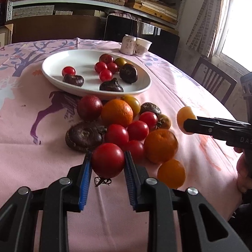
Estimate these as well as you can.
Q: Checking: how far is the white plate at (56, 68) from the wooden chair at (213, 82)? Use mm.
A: Around 1029 mm, point to point.
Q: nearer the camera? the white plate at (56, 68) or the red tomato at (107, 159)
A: The red tomato.
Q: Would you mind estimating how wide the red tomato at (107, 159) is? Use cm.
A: That'd be about 2.7 cm.
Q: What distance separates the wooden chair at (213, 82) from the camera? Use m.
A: About 0.759 m.
